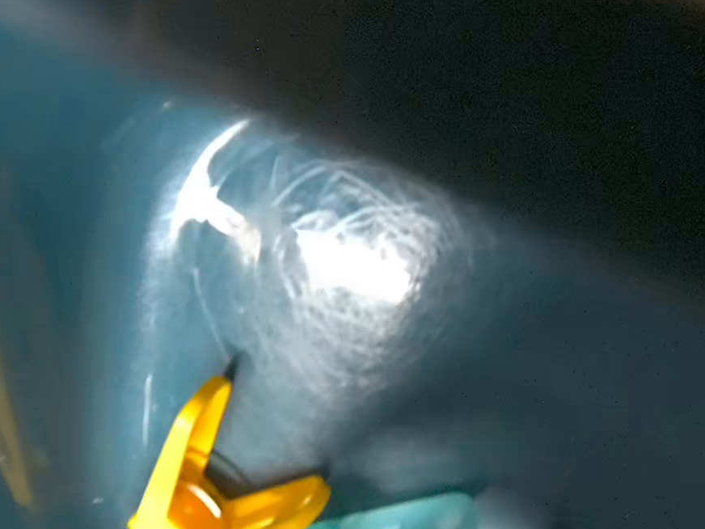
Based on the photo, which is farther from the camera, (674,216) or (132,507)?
(132,507)

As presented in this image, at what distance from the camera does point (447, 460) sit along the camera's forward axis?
0.309ft

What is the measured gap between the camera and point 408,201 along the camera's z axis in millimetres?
82

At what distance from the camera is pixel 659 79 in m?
0.07

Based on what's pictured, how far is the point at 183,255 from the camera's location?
10.1 centimetres

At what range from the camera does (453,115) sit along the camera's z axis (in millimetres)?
77

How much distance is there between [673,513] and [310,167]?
0.252ft

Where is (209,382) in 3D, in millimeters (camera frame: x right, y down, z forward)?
(-27, 21, 105)

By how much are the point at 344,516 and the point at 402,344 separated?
0.123 ft

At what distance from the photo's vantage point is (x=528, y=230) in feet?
0.25

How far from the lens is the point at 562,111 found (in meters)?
0.07

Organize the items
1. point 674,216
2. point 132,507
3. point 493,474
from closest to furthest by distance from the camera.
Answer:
point 674,216, point 493,474, point 132,507

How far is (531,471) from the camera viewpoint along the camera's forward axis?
0.09m

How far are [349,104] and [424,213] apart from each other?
0.061ft

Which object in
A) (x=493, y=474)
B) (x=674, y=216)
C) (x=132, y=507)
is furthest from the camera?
(x=132, y=507)

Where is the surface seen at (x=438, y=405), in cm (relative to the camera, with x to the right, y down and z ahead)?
(1.5, 2.3, 9.1)

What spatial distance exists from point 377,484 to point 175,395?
4.3 cm

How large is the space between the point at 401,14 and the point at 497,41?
1.4 centimetres

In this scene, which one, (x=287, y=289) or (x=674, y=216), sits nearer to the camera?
(x=674, y=216)

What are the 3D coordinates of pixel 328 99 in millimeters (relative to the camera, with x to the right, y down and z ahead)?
(-3, -23, 83)

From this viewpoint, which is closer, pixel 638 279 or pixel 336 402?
pixel 638 279

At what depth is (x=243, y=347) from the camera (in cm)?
10.3
